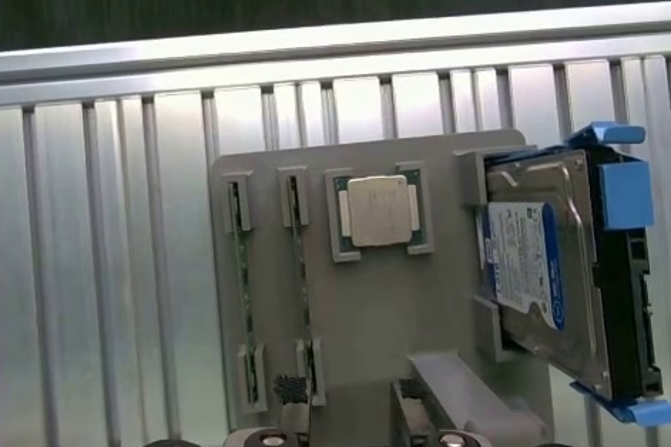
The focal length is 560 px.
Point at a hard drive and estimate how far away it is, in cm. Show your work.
Pixel: (563, 248)
Edges: (561, 147), (573, 377)
Apparent size = √((573 - 561)² + (377 - 147)²) = 230 px
Real size ≈ 10.2 cm
Distance = focal length × real size / apparent size = 560 × 10.2 / 230 = 24.8 cm
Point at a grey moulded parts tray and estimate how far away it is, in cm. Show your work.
Pixel: (335, 309)
Edges: (220, 308), (479, 284)
Apparent size = √((479 - 220)² + (308 - 284)²) = 260 px
Real size ≈ 16.9 cm
Distance = focal length × real size / apparent size = 560 × 16.9 / 260 = 36.4 cm
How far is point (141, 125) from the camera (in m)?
0.371
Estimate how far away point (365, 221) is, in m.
0.353
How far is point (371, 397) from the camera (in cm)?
36.1
